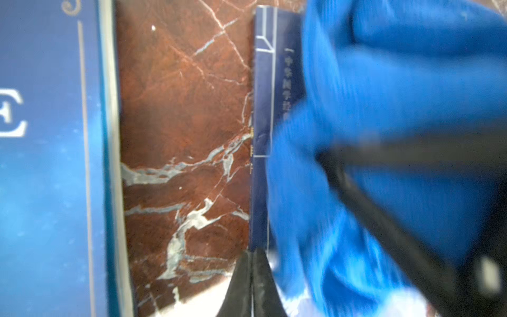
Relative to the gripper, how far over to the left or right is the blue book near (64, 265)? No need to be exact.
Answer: Just about 7 cm to the left.
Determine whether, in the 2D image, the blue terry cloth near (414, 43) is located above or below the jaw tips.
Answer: The blue terry cloth near (414, 43) appears above the jaw tips in the 2D image.
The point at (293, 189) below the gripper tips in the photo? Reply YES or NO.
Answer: NO.
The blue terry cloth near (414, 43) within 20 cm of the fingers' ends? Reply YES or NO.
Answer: YES
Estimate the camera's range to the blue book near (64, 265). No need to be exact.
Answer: 6 cm, roughly.
